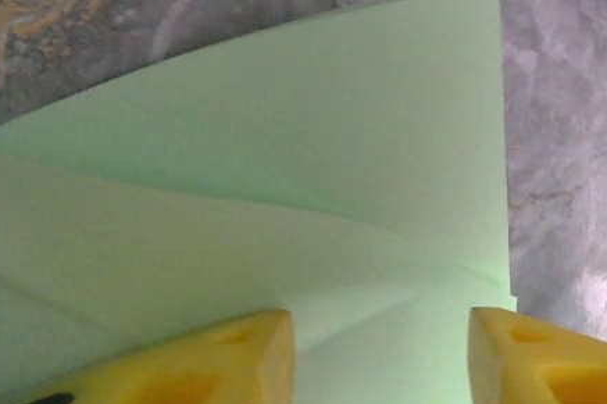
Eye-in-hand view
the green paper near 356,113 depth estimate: 4 inches.
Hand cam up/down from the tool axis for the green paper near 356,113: Up.
